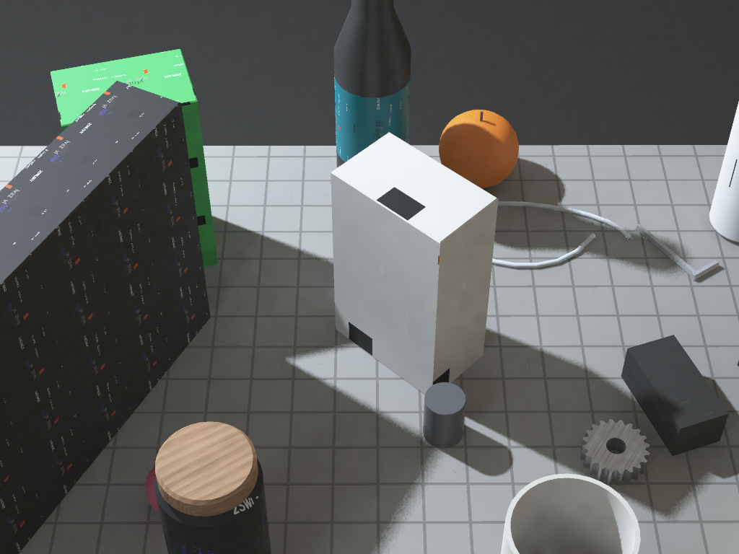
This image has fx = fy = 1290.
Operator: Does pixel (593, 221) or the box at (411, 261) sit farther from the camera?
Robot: pixel (593, 221)
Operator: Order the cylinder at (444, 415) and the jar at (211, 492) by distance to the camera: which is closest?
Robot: jar
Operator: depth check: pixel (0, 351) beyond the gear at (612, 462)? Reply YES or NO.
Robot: NO
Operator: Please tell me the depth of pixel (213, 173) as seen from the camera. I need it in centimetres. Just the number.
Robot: 111.2
